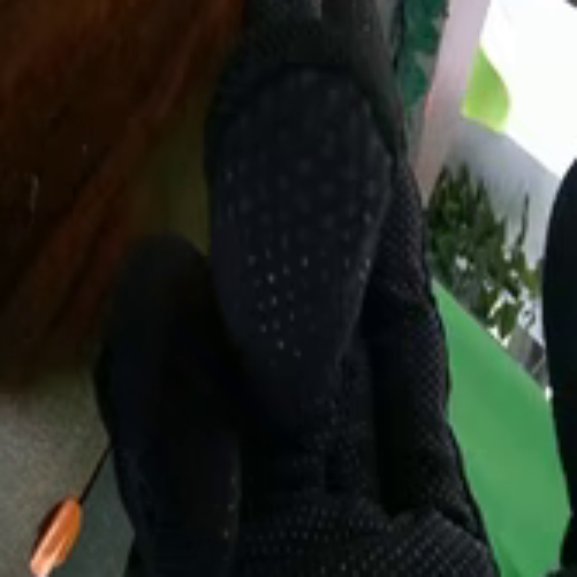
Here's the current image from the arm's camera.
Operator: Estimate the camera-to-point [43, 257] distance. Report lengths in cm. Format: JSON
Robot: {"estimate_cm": 7.6}
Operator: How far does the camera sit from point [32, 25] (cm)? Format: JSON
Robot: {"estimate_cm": 6.1}
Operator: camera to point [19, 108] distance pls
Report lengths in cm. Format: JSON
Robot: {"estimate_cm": 6.3}
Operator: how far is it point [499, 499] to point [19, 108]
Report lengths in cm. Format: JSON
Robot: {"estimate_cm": 147.7}
